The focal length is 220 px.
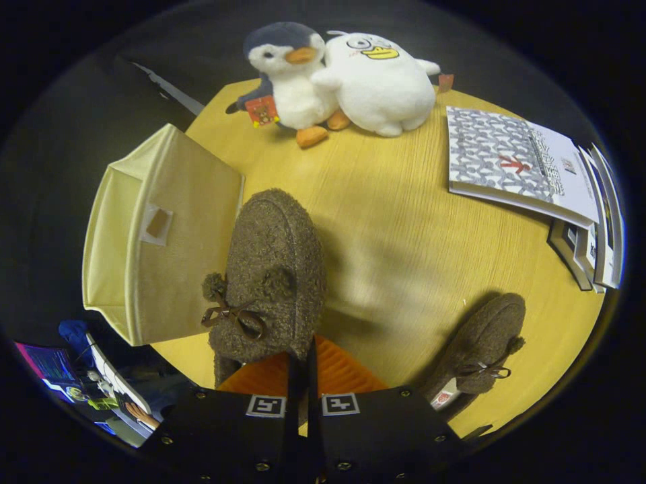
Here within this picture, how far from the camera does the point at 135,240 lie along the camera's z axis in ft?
0.466

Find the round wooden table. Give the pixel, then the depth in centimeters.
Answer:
[404, 228], 26.2 centimeters

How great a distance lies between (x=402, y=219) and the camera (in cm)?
26.5

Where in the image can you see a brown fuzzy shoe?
(273, 269)

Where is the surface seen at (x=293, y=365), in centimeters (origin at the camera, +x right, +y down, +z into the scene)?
(-1.4, 7.3, 9.6)

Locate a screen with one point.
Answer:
(51, 367)

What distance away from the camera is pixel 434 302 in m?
0.234

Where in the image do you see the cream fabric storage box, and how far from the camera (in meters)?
[161, 236], 0.173 meters

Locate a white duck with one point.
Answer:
[381, 83]

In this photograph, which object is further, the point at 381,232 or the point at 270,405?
the point at 381,232

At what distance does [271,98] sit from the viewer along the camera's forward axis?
8.98 inches

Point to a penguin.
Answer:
[291,74]

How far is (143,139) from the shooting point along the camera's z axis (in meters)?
0.543

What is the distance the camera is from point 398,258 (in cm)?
25.6

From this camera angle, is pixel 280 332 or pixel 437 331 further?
pixel 437 331

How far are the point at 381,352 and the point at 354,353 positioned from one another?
33 millimetres

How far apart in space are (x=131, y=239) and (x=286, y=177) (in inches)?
9.34

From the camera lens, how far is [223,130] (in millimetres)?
392

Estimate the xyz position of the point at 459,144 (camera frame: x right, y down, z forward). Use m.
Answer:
(0.183, -0.147, 0.222)

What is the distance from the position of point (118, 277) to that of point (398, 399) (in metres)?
0.409

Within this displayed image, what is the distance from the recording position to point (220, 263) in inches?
10.46

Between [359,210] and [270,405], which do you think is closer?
[270,405]

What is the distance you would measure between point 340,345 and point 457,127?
37.6cm
